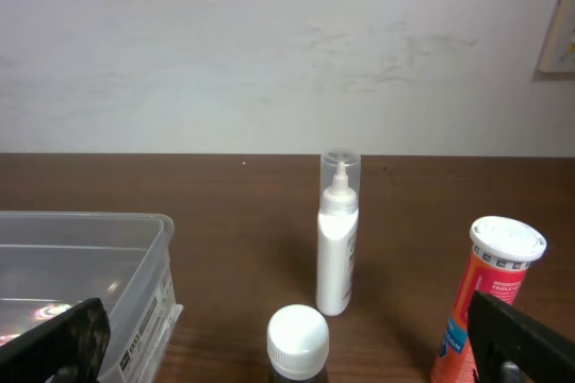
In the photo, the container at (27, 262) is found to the left of the gripper.
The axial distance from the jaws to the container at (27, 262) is one hundred eighty-seven millimetres.
